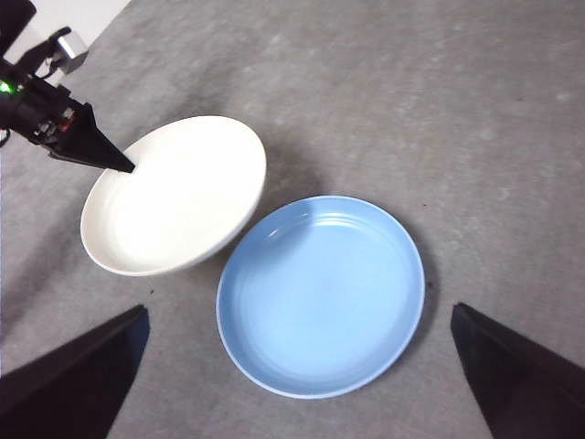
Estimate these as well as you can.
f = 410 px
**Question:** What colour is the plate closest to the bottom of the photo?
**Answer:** Light blue

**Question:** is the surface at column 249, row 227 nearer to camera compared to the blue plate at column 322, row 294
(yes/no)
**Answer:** no

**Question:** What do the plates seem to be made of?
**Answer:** The plates seem to be made of smooth plastic or ceramic.

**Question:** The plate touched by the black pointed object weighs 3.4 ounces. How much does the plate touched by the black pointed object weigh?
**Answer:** It weighs 3.4 ounces.

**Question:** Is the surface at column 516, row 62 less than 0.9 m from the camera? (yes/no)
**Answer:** yes

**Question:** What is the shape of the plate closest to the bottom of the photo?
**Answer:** Round

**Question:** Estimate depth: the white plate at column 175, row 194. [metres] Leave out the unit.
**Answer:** 0.448

